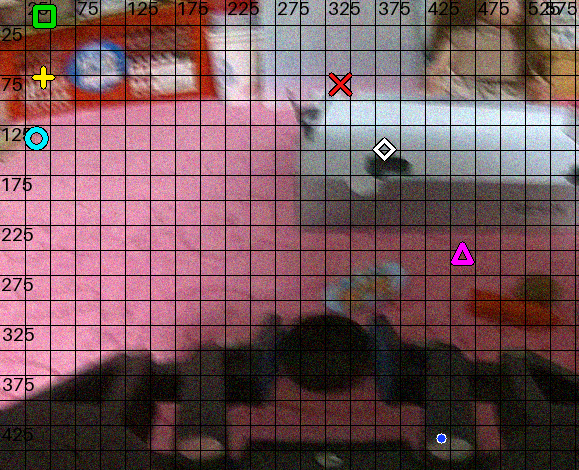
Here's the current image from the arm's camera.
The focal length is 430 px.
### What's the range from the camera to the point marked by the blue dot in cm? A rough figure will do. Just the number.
6

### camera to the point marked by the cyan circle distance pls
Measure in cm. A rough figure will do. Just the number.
47

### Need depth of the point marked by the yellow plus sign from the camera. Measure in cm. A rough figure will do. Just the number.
58

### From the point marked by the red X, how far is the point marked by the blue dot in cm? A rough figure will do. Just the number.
53

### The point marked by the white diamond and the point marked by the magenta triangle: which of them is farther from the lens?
point marked by the white diamond

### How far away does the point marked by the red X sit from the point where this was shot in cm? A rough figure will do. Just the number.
53

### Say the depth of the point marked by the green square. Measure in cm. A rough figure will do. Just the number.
52

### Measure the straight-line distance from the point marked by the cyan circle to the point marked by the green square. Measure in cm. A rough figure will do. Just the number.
23

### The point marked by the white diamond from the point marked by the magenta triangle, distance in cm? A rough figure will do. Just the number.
16

